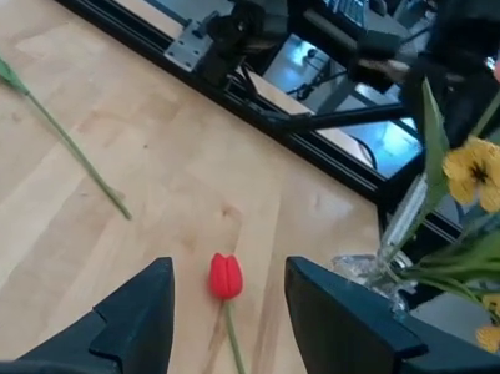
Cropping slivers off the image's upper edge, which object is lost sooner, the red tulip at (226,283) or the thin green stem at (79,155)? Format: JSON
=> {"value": "the thin green stem"}
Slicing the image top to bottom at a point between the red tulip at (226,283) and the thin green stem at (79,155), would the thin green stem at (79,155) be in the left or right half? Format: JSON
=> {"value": "left"}
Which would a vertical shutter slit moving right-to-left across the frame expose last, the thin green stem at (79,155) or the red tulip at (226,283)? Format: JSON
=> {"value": "the thin green stem"}
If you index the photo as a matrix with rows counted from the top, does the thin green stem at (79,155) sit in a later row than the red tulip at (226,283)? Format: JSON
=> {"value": "no"}
